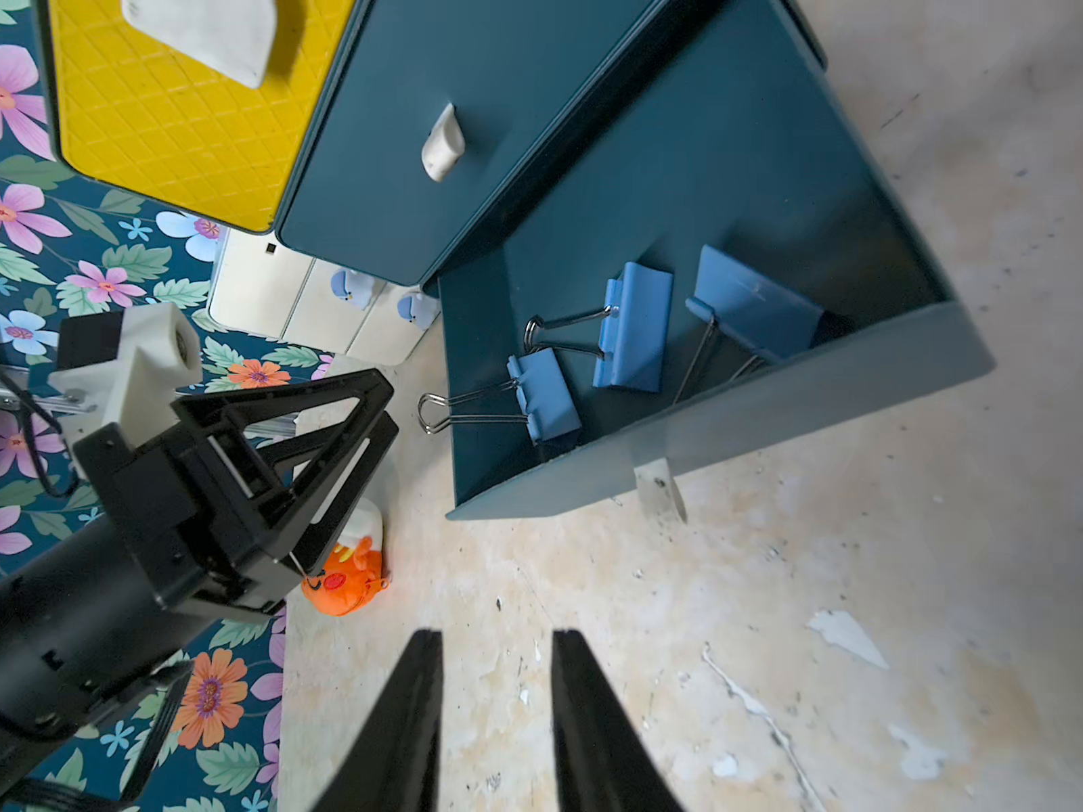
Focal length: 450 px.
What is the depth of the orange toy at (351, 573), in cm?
36.5
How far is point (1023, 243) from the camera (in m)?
0.124
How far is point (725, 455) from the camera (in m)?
0.170
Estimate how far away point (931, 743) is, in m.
0.123
